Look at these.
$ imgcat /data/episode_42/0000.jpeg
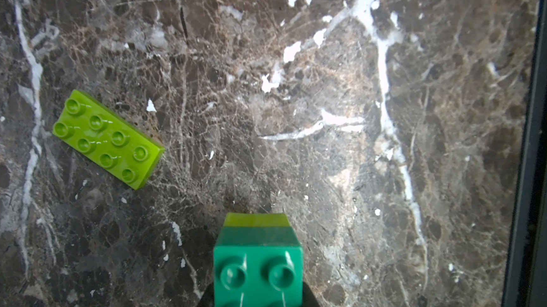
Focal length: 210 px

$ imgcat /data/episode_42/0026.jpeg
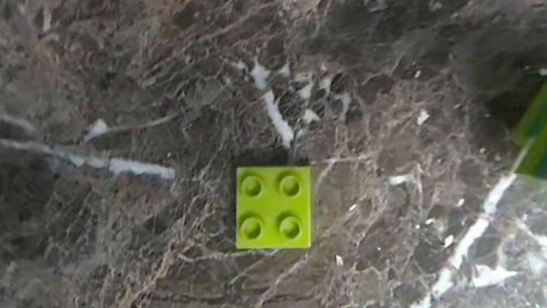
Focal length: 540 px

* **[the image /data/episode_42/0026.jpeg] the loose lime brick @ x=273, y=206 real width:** 3.3 cm
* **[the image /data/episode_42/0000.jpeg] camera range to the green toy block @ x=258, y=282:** 6.9 cm
